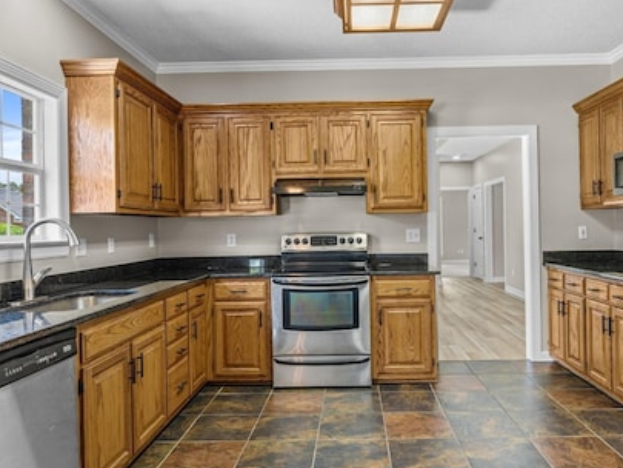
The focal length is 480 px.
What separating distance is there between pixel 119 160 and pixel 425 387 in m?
2.74

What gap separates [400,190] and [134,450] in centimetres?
266

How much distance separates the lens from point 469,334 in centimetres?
532

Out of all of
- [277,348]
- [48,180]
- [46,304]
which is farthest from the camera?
[277,348]

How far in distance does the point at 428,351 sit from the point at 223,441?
1699 mm

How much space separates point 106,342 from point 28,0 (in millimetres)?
1982

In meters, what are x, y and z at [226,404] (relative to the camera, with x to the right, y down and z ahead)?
(-0.60, 1.23, 3.54)

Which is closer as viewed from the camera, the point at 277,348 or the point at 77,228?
the point at 77,228

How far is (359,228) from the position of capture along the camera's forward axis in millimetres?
4364

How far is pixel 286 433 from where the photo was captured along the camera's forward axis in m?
3.00

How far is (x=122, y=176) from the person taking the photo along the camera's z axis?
10.3ft

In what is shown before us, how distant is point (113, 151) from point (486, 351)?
3.74m

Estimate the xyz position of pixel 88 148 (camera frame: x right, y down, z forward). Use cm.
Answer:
(-138, -53, 308)

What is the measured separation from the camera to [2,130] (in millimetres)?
2761

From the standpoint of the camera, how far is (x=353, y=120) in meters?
4.01

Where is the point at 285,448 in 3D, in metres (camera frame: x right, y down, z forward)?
(-0.14, 1.23, 2.79)

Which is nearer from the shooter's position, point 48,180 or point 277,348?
point 48,180

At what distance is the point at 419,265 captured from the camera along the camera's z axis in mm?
4311

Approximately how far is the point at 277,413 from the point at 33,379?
183cm

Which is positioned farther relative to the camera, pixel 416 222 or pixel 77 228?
pixel 416 222

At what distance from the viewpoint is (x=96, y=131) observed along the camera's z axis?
3.08 m

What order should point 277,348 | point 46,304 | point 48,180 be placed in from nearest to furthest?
point 46,304 < point 48,180 < point 277,348

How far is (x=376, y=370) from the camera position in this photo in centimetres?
378
